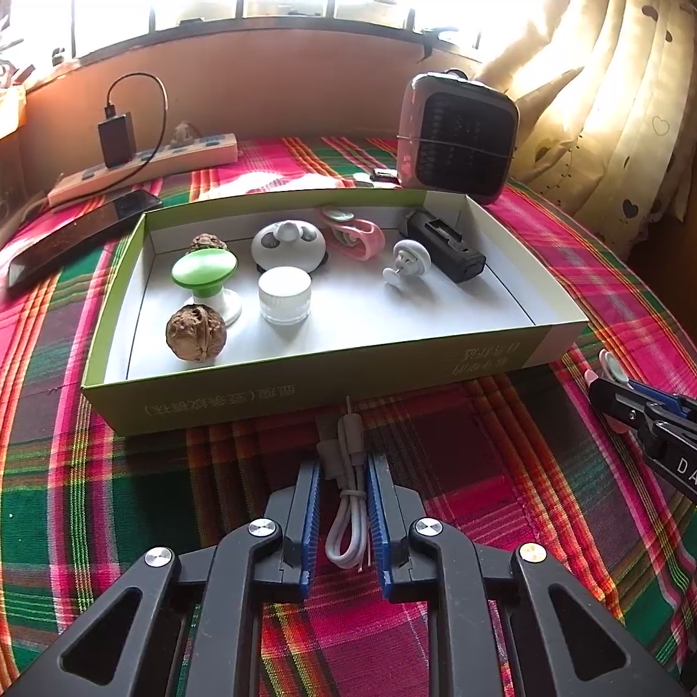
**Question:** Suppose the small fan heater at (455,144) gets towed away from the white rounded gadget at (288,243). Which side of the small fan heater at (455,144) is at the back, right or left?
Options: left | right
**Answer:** left

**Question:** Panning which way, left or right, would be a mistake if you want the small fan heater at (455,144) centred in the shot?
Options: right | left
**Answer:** left

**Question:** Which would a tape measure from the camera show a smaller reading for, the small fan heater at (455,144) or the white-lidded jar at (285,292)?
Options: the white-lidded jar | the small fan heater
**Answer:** the white-lidded jar

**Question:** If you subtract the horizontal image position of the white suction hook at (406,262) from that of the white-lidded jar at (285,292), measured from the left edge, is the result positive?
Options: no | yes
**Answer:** no

